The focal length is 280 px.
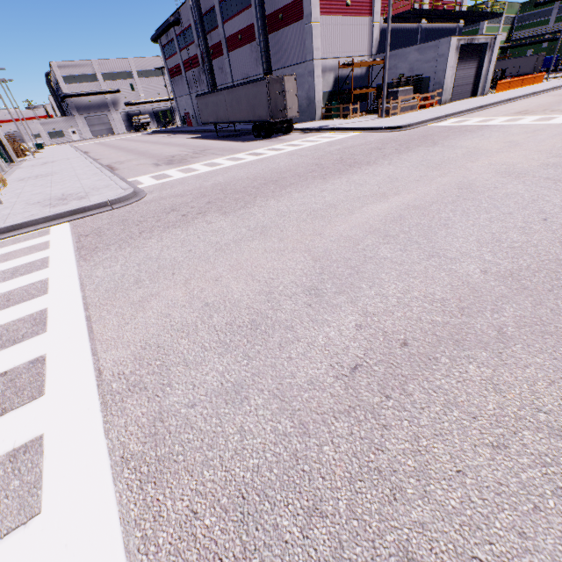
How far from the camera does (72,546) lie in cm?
203

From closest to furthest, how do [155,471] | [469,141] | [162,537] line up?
[162,537] < [155,471] < [469,141]

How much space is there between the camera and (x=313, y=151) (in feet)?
49.0

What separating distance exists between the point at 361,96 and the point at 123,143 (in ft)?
105

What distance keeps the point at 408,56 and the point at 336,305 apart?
33001mm

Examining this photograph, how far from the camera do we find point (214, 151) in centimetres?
1991

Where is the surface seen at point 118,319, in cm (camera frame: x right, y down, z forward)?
(-248, 58, 430)

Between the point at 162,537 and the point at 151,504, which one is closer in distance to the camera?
the point at 162,537

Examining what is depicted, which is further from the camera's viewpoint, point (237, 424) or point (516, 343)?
point (516, 343)

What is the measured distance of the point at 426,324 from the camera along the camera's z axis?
135 inches

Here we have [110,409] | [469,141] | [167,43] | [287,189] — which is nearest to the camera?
[110,409]

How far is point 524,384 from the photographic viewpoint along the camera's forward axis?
2.64m

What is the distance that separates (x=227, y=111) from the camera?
2634cm

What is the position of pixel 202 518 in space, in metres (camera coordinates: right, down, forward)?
(-0.58, 1.75, 2.07)

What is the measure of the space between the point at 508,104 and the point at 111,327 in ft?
101

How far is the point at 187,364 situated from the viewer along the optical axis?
132 inches

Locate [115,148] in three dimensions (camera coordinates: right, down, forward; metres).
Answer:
(-19.48, -15.55, 33.06)

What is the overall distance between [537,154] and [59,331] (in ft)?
44.5

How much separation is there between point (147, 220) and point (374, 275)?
6841 mm

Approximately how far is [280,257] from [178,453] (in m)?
3.58

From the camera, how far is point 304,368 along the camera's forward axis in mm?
3104

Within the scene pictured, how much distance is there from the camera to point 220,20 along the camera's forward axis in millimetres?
33688

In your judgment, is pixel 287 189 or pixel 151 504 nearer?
pixel 151 504
